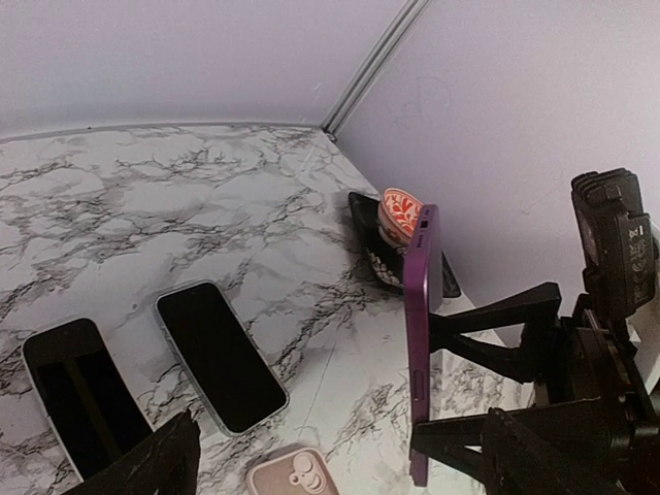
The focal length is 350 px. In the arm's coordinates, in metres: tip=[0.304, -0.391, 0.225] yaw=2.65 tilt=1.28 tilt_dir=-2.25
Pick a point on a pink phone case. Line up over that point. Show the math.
Pink phone case: pixel (296, 473)
Spot straight below the gripper: (199, 486)
Error right in the picture ≈ 0.084 m
Error up in the picture ≈ 0.026 m
Picture right, in the arm's axes = (cos(yaw), sin(yaw)) = (cos(2.65), sin(2.65)) = (-0.882, 0.472)
Picture up, in the arm's axes = (-sin(yaw), cos(yaw)) = (-0.472, -0.882)
Move = error right * picture right + error up * picture up = 0.084 * (-0.882, 0.472) + 0.026 * (-0.472, -0.882) = (-0.086, 0.017) m
Target = tip + move = (0.304, -0.391) + (-0.086, 0.017) = (0.218, -0.374) m
Length of the move = sqrt((-0.086)^2 + 0.017^2) = 0.088 m
Lined up before the move (within 0.02 m)? 0.088 >= 0.02, so no
